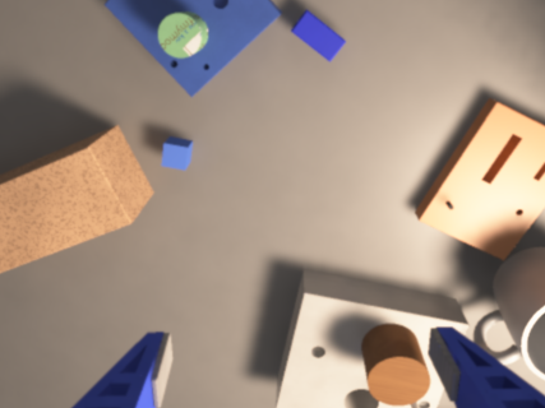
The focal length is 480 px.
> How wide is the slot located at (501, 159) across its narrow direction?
9 mm
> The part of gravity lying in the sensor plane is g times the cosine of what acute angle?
65°
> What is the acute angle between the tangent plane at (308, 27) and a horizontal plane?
0°
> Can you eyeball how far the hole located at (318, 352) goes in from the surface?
9 mm
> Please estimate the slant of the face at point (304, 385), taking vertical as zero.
90°
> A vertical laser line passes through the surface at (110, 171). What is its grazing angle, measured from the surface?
1°
